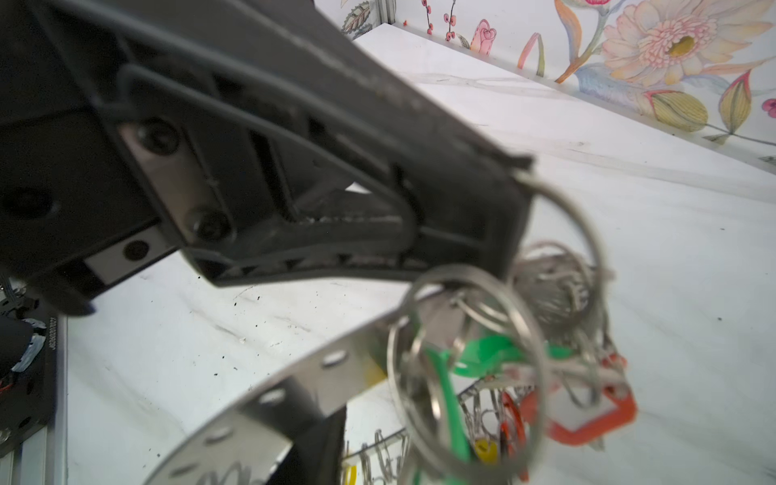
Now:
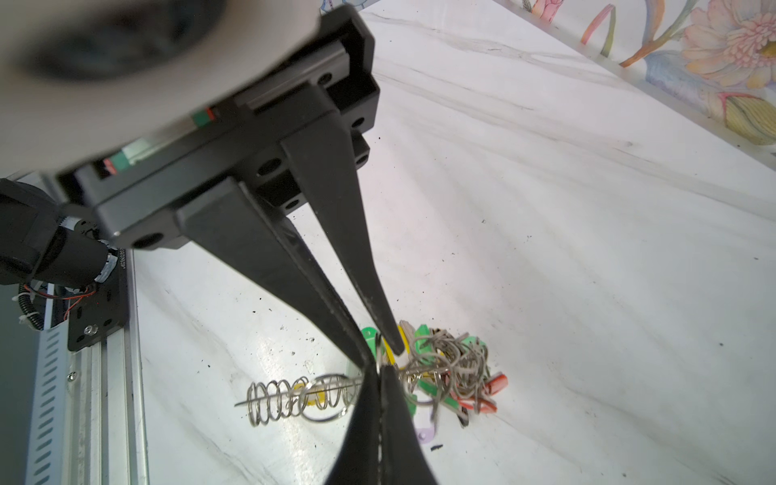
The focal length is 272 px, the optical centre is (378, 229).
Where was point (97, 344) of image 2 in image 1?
[9, 455]
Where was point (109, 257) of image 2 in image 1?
[34, 338]
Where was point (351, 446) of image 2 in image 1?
on the gripper
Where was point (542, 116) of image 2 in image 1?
[497, 129]
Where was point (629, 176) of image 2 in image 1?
[587, 172]
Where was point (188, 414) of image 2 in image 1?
out of view
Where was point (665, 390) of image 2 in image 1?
[681, 379]
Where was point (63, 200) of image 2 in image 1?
moved
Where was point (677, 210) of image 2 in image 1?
[639, 195]
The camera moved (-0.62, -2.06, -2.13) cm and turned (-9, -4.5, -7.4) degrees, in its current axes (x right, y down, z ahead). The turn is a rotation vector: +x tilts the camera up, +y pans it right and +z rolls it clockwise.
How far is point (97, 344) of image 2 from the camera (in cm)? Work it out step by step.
Same point in image 1: (9, 455)
Lens distortion: small, but non-square pixels can throw off triangulation
Estimated depth ≈ 33.2 cm
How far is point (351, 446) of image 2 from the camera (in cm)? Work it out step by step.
Same point in image 1: it moves with the camera, so can't triangulate
Estimated depth ≈ 6.2 cm
